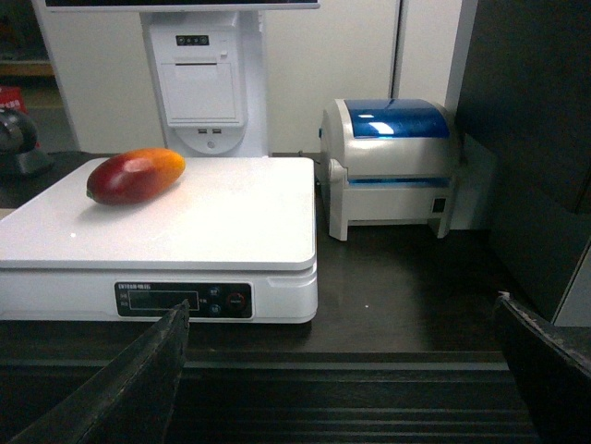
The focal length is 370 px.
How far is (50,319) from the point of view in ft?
1.231

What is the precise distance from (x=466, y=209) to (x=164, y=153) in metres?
0.419

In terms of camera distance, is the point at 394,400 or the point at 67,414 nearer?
the point at 67,414

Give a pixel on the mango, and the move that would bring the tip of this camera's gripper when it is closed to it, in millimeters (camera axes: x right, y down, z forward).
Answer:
[135, 175], offset (-192, -82, 312)

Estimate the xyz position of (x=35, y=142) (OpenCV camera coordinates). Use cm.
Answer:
(-54.6, -17.6, 76.8)

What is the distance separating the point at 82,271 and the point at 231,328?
0.502 feet

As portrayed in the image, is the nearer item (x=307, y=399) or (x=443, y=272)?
(x=307, y=399)

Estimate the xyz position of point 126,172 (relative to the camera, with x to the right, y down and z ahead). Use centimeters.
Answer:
(-19.1, -6.2, 41.1)

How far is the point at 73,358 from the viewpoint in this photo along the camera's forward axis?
0.365 m

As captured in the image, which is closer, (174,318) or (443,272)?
(174,318)

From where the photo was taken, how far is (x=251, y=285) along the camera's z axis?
13.87 inches

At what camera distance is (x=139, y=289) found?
1.155 feet

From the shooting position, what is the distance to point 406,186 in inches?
19.60

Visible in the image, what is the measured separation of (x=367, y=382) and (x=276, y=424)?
112mm

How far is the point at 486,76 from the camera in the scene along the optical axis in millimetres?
422

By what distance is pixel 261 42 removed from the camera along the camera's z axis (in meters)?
0.592

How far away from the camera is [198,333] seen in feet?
1.251

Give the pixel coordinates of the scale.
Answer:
(250, 223)

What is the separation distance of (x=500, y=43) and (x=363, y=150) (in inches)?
7.10
